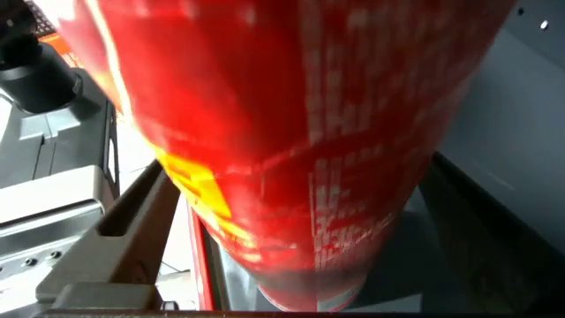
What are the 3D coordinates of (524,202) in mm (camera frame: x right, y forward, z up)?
(158, 187, -29)

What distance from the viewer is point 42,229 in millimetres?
324

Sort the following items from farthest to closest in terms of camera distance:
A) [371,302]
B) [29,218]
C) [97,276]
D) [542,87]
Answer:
[29,218] → [542,87] → [371,302] → [97,276]

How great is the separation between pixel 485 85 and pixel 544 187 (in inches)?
4.00

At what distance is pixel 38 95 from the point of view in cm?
38.2

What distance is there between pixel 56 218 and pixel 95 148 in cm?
9.7

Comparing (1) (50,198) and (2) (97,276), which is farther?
(1) (50,198)

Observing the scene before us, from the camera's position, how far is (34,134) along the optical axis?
0.39 m

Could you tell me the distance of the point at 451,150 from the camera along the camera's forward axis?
215 millimetres

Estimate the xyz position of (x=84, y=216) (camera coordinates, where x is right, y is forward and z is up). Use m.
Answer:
(-0.231, 0.335, -0.068)

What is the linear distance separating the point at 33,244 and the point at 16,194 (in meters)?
0.07

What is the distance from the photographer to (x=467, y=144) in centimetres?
21.6

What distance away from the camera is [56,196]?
334mm

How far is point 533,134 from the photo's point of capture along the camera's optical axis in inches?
8.42

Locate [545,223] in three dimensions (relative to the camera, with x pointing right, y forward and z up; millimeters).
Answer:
(163, 178, -40)

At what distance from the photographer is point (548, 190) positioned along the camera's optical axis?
7.44 inches

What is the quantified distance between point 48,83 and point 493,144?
50.6cm

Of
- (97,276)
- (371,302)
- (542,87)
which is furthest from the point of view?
(542,87)

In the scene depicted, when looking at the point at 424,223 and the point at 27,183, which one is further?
the point at 27,183

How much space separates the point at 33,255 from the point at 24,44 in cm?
25.7

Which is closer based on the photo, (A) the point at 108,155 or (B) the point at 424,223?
(B) the point at 424,223

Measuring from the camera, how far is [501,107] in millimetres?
232

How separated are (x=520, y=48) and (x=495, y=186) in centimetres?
15.3
